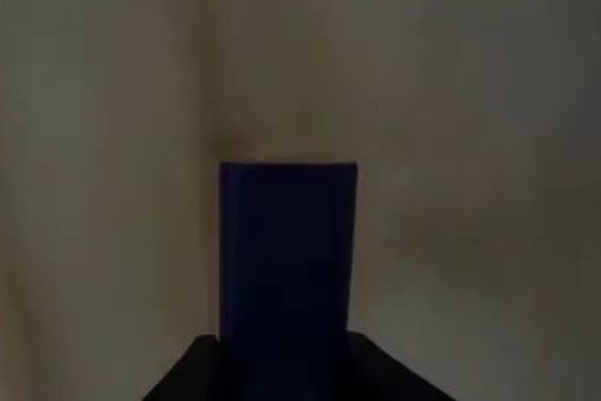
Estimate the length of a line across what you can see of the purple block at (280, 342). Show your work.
Real size ≈ 2.3 cm
Edges: (222, 342), (343, 342)
Apparent size = 343 − 222 = 121 px
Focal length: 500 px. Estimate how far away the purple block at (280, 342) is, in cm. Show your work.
Distance = focal length × real size / apparent size = 500 × 2.3 / 121 = 9.5 cm
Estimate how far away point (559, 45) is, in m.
0.13
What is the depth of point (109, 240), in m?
0.16
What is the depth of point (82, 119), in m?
0.16
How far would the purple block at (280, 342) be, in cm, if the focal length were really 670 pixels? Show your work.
Distance = focal length × real size / apparent size = 670 × 2.3 / 121 = 12.7 cm
